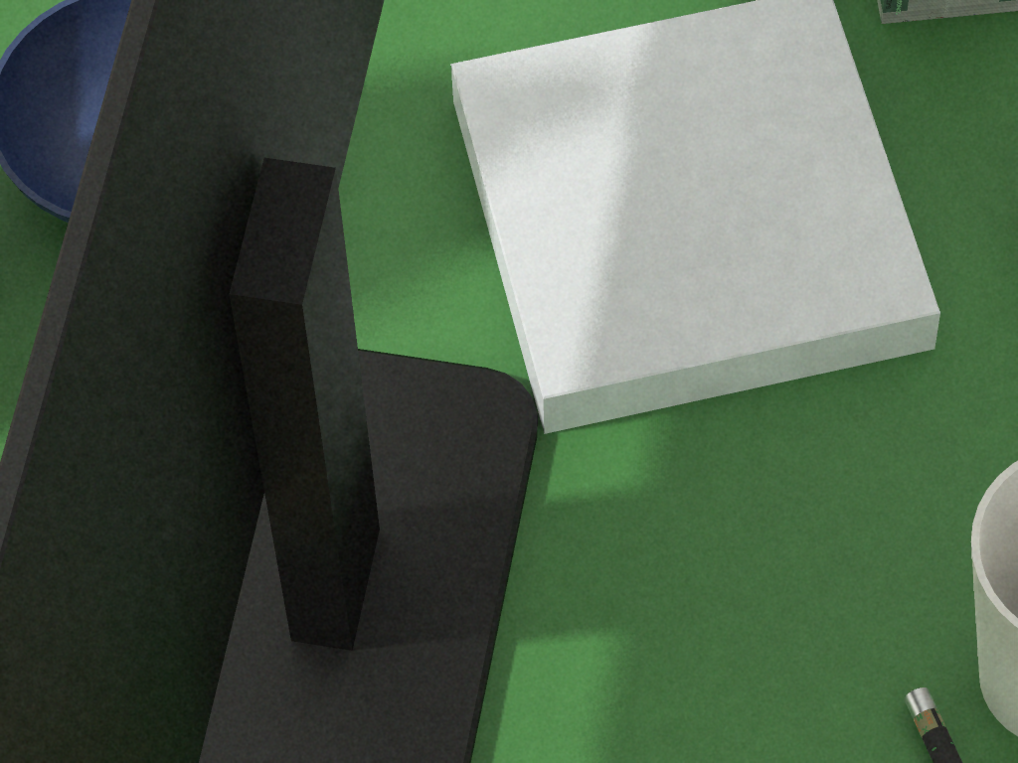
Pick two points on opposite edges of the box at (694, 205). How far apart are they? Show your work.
Actual span ≈ 17.0 cm
Endpoints: (494, 249), (888, 163)
Span in pixels = sqrt((888 - 494)^2 + (249 - 163)^2) = 403 px
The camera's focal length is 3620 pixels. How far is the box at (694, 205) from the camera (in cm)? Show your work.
Distance = focal length * actual span / span in pixels = 3620 * 17.0 / 403 = 152.7 cm
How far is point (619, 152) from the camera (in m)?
1.527
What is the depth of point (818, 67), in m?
1.546
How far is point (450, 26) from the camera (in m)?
1.599
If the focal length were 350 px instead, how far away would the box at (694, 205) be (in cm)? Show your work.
Distance = focal length * actual span / span in pixels = 350 * 17.0 / 403 = 14.8 cm
